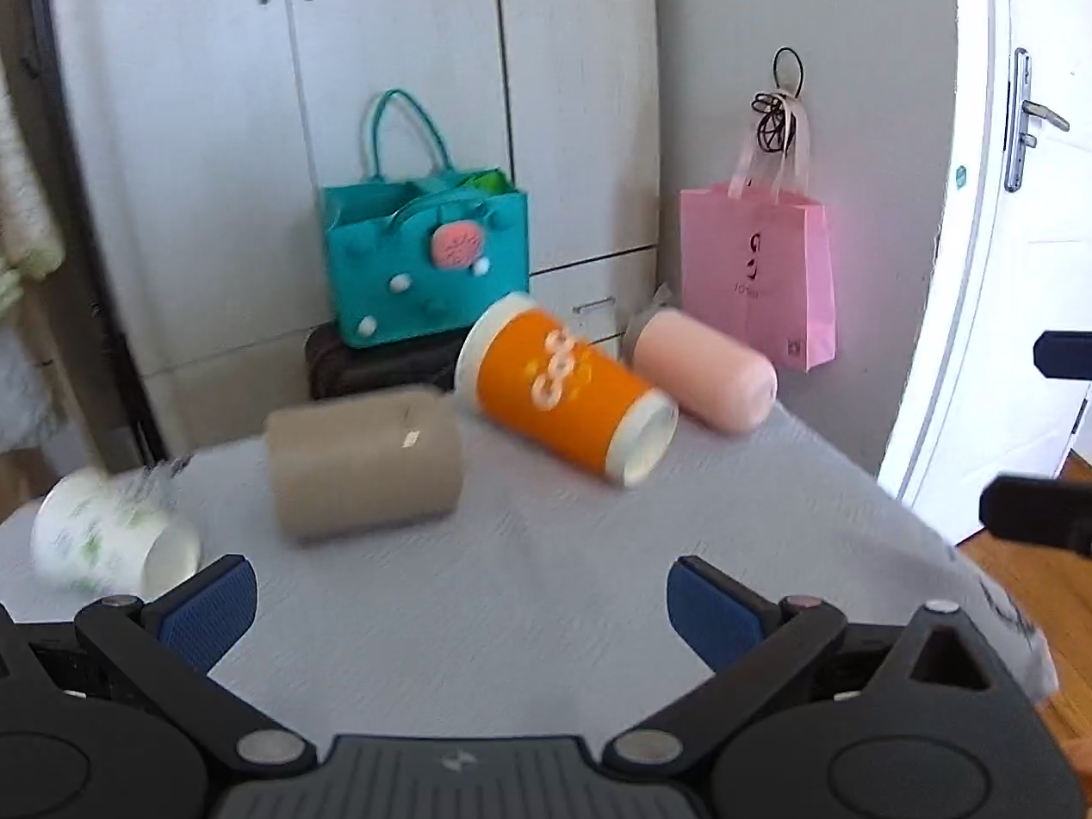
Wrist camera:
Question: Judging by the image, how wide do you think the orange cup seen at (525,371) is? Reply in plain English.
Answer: The orange cup seen at (525,371): about 0.070m.

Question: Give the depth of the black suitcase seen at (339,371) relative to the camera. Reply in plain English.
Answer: That's 0.921m.

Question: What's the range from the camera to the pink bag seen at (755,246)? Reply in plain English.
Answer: 0.937m or so.

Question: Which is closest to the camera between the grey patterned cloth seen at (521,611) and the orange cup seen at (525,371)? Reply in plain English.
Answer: The grey patterned cloth is closer.

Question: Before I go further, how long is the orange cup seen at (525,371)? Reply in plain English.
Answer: Maybe 0.151m.

